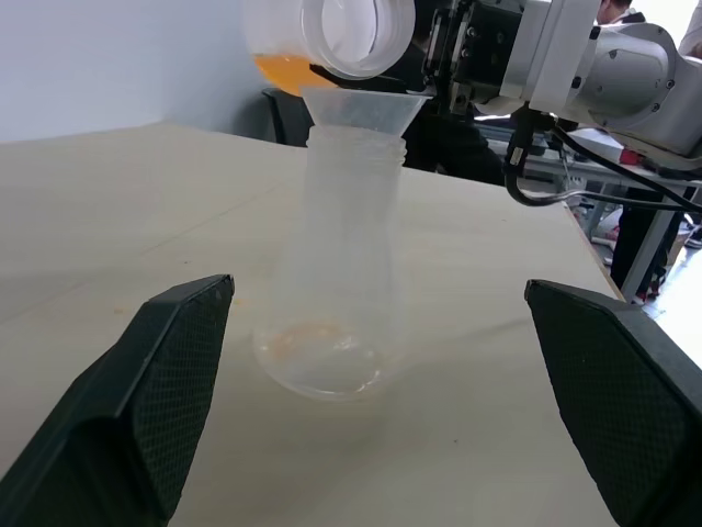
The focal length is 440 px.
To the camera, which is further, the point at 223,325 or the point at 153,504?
the point at 223,325

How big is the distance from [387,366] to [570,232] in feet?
1.428

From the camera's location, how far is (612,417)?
0.068m

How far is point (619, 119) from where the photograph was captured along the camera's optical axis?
0.247 meters

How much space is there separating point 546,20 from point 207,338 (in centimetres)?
21.1

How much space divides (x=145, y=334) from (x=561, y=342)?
0.077 meters

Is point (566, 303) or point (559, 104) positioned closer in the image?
point (566, 303)

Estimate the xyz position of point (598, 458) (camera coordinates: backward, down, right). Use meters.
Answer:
(-0.071, 0.032, 0.042)

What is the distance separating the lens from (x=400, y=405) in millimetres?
234

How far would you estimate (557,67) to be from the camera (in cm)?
20.6

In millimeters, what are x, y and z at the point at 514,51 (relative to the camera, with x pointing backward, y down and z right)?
(-207, -104, 80)

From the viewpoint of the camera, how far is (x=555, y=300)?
9.1 centimetres

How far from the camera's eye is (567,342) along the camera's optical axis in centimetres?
8.4

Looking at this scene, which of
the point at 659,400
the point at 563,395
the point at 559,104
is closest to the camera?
the point at 659,400

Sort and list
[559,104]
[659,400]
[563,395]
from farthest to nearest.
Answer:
[559,104] → [563,395] → [659,400]

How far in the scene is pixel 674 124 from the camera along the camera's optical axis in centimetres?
23.7

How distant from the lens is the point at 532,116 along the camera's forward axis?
241mm

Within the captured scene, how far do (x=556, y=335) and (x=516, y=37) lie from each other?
0.569ft

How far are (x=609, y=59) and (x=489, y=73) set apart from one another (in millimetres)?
68

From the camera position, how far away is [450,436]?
8.59 inches

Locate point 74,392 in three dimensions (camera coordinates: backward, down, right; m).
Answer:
(-0.059, 0.018, -0.038)

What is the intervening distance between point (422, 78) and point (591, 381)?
0.654ft
